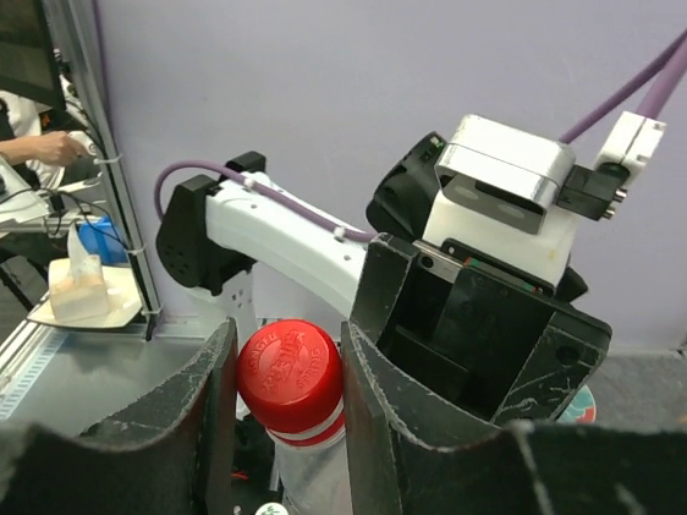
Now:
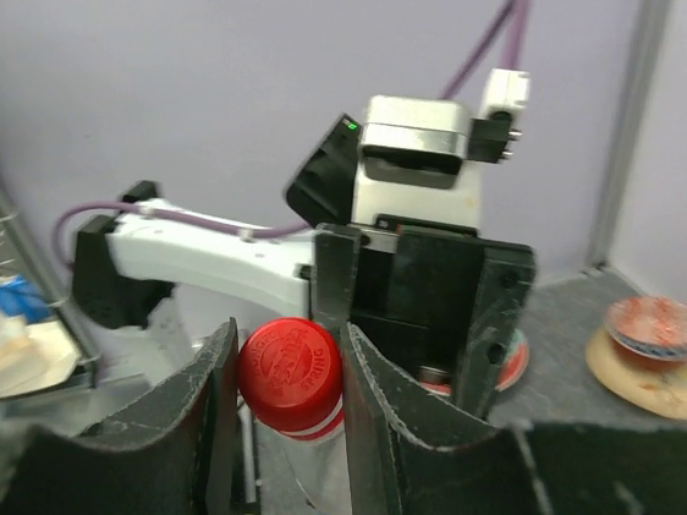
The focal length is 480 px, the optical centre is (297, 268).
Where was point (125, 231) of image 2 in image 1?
[223, 198]
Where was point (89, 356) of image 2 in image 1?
[151, 309]
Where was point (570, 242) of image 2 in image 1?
[670, 315]
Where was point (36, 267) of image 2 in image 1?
[124, 212]
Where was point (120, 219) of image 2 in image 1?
[221, 184]
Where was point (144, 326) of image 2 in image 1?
[217, 292]
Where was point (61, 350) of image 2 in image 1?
[128, 296]
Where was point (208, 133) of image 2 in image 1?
[316, 119]
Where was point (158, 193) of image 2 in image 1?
[264, 168]
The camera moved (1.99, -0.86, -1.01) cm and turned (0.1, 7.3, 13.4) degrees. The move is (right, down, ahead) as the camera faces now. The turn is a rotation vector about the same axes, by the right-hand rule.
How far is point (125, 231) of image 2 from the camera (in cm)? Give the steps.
Match in image 1: (223, 198)
Lens distortion: small
Without the rotation = (223, 198) rotated by (-0.1, -7.3, -13.4) degrees = (145, 224)
Parallax in x = 145 − 125 = 20 px
Pixels from centre = 145 − 297 = -152 px
Depth = (focal length × move right − pixels from centre × move ahead) / parallax = (480 × 1.99 − (-152) × (-1.01)) / 20 = (955.2 − 153.52) / 20 = 801.68 / 20 = 40.1 cm
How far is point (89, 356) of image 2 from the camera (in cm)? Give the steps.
Match in image 1: (151, 309)
Lens distortion: small
Without the rotation = (151, 309) rotated by (-0.1, -7.3, -13.4) degrees = (96, 353)
Parallax in x = 96 − 89 = 7 px, too small to triangulate
Depth by eye ≈ 90.7 cm
